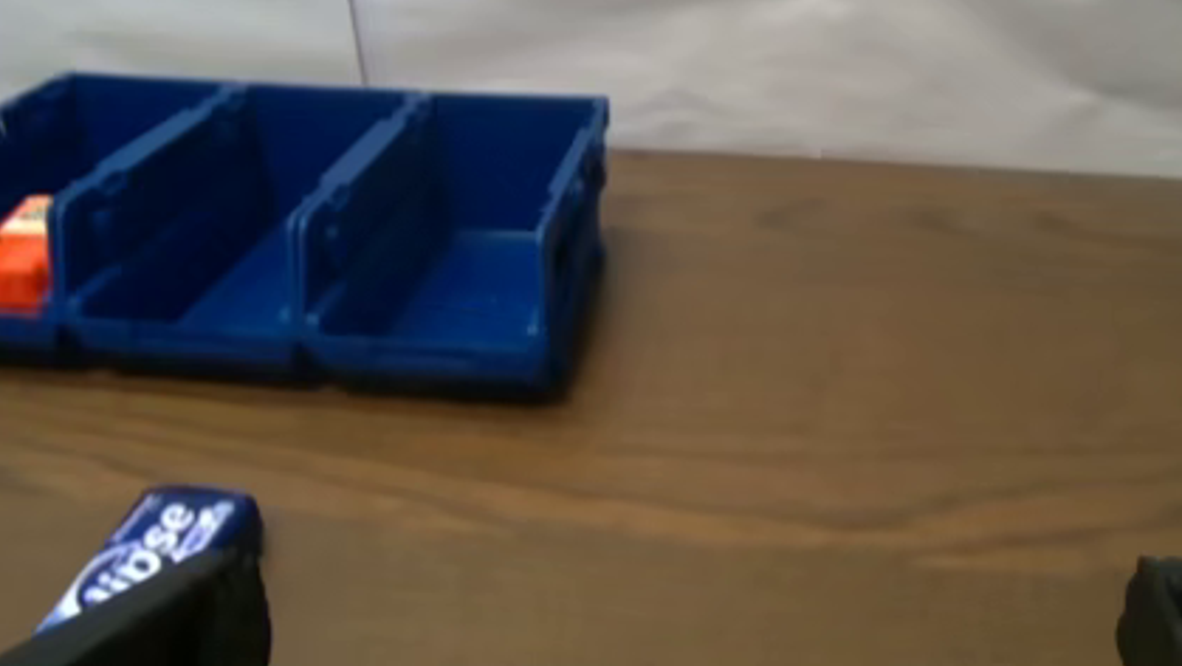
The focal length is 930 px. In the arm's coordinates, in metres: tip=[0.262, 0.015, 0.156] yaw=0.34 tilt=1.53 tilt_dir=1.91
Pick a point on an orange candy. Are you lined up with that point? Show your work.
Orange candy: at (1, 255)
Going straight down, the gripper lands: below the image
Error right in the image ~ -0.309 m
Error up in the image ~ 0.269 m
Image right, in the arm's axes = (cos(yaw), sin(yaw)) = (cos(0.34), sin(0.34)) = (0.943, 0.333)
Image up, in the arm's axes = (-sin(yaw), cos(yaw)) = (-0.333, 0.943)
Move = error right * image right + error up * image up = -0.309 * (0.943, 0.333) + 0.269 * (-0.333, 0.943) = (-0.381, 0.151) m
New position = tip + move = (0.262, 0.015) + (-0.381, 0.151) = (-0.119, 0.166) m
Length of the move = sqrt((-0.381)**2 + 0.151**2) = 0.410 m
Lined up (within 0.02 m)? 0.410 >= 0.02, so no
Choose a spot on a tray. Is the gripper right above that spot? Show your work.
Tray: at (455, 117)
Going straight down, the gripper lands: below the image
Error right in the image ~ -0.136 m
Error up in the image ~ 0.381 m
Image right, in the arm's axes = (cos(yaw), sin(yaw)) = (cos(0.34), sin(0.34)) = (0.943, 0.333)
Image up, in the arm's axes = (-sin(yaw), cos(yaw)) = (-0.333, 0.943)
Move = error right * image right + error up * image up = -0.136 * (0.943, 0.333) + 0.381 * (-0.333, 0.943) = (-0.255, 0.314) m
New position = tip + move = (0.262, 0.015) + (-0.255, 0.314) = (0.007, 0.329) m
Length of the move = sqrt((-0.255)**2 + 0.314**2) = 0.405 m
Lined up (within 0.02 m)? 0.405 >= 0.02, so no
